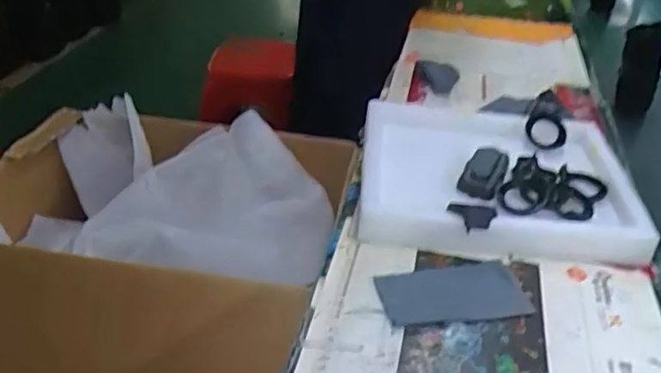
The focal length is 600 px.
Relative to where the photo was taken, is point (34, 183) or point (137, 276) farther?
point (34, 183)

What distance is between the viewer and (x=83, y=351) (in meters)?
0.768

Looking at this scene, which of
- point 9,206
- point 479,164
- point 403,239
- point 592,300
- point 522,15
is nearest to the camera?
point 592,300

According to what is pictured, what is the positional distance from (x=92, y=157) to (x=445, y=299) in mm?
750

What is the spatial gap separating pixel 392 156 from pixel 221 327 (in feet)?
1.221

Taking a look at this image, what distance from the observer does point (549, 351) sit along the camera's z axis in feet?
2.022

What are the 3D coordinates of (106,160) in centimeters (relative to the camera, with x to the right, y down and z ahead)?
(-41.8, -4.9, 112.0)

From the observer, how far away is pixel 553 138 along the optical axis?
91.9 cm

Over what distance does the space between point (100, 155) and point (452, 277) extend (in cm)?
72.5

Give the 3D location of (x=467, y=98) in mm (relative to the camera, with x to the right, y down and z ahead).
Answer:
(259, -167, 1140)

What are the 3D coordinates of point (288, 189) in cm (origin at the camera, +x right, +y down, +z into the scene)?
(-6.8, 0.5, 98.3)

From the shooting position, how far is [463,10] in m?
1.493

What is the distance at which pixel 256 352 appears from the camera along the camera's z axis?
72.6cm

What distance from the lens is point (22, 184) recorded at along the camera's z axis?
107.1cm

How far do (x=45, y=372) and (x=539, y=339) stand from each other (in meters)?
0.600

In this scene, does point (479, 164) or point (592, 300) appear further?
point (479, 164)

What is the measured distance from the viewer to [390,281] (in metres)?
0.687

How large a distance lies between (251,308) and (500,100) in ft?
2.030

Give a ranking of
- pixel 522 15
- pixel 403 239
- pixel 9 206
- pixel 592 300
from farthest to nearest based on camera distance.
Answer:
pixel 522 15
pixel 9 206
pixel 403 239
pixel 592 300

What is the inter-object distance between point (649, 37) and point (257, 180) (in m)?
0.719

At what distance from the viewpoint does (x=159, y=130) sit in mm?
1105

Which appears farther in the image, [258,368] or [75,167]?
[75,167]

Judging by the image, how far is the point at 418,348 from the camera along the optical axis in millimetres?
614
